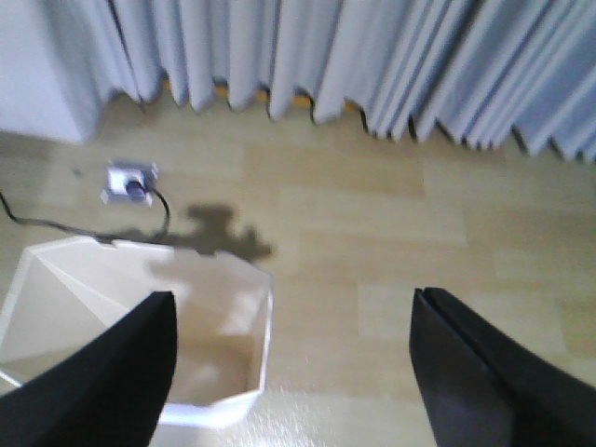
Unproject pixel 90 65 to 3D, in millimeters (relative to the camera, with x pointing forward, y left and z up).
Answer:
(1107, 496, 338)

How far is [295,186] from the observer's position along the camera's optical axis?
1.246 m

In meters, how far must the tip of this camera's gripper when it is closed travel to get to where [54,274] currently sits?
0.608

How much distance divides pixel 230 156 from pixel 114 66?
1.199 ft

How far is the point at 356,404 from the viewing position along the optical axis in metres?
0.997

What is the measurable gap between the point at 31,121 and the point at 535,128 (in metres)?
1.306

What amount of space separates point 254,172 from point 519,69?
69.0 centimetres

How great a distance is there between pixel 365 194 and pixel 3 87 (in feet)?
2.927

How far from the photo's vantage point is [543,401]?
69 mm

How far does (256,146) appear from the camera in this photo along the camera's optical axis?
1293mm

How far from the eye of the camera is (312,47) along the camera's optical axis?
115.0cm

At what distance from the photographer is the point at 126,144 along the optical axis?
1.247 metres

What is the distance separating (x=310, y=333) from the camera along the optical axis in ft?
3.474

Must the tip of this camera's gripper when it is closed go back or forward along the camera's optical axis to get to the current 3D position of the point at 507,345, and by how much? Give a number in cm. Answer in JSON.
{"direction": "back", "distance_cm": 3.3}

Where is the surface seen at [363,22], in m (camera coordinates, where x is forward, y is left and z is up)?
(1.039, -0.141, 0.413)

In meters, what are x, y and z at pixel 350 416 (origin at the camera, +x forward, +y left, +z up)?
(0.984, -0.106, -0.440)

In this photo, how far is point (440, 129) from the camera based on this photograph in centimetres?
139.7

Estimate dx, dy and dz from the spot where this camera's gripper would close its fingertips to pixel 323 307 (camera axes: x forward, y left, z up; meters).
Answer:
(0.971, -0.055, -0.205)

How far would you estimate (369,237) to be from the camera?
119.7 centimetres

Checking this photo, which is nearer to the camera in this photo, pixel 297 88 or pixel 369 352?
pixel 369 352

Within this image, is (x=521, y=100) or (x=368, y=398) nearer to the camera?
(x=368, y=398)

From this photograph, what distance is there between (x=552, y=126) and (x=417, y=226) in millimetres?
448

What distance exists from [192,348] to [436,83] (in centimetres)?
87.1

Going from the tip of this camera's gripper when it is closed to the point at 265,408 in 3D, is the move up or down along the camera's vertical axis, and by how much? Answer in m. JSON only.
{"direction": "down", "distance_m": 0.389}

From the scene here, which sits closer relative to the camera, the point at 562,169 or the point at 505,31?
the point at 505,31
